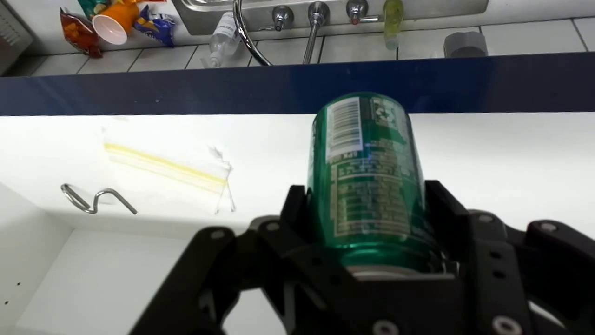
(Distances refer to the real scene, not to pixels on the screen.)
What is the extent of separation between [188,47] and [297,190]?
1047mm

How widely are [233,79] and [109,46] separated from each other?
99.6 cm

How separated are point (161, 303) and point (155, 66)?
3.577ft

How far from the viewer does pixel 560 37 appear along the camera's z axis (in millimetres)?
793

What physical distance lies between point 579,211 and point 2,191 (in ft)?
2.62

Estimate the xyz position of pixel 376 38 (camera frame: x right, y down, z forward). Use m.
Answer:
(0.209, -0.351, 0.925)

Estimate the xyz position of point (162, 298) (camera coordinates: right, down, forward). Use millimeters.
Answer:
(-35, 34, 88)

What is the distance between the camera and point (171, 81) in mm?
372

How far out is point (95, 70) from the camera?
110.0 centimetres

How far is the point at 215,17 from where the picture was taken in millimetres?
967

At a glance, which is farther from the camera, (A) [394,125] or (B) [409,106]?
(B) [409,106]

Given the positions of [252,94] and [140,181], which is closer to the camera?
[252,94]

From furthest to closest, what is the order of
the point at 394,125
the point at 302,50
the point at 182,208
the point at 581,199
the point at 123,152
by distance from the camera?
1. the point at 302,50
2. the point at 182,208
3. the point at 123,152
4. the point at 581,199
5. the point at 394,125

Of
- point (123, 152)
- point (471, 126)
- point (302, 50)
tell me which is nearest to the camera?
point (471, 126)

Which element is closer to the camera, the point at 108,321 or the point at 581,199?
the point at 581,199

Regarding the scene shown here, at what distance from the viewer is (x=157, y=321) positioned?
0.266 feet

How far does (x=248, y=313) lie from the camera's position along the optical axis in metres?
0.56

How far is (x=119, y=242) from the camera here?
2.106 ft

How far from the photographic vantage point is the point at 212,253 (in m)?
0.11

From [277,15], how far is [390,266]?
91.4 cm

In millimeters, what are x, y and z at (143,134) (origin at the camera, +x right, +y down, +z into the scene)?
(-169, -36, 371)

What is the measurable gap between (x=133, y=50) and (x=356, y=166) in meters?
1.19

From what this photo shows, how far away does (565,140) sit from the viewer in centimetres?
27.3
